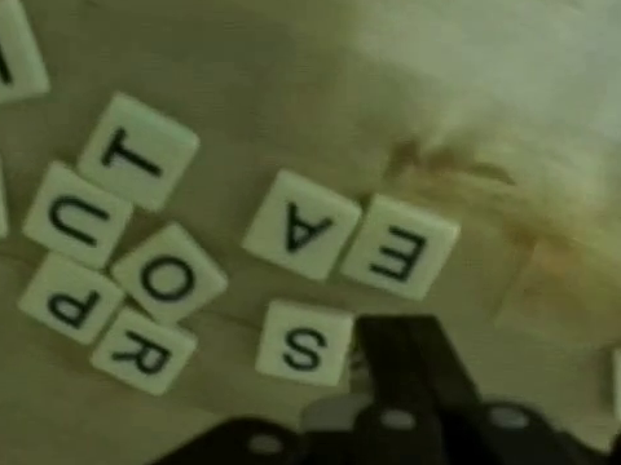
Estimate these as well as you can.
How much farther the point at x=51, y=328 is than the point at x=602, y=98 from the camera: three centimetres.
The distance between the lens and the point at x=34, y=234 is nineteen centimetres.
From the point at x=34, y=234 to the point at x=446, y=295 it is nine centimetres.
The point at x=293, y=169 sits nineteen centimetres from the camera.
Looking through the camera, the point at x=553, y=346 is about twenty-one centimetres away.
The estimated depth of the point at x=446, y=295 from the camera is twenty centimetres.
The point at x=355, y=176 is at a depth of nineteen centimetres.
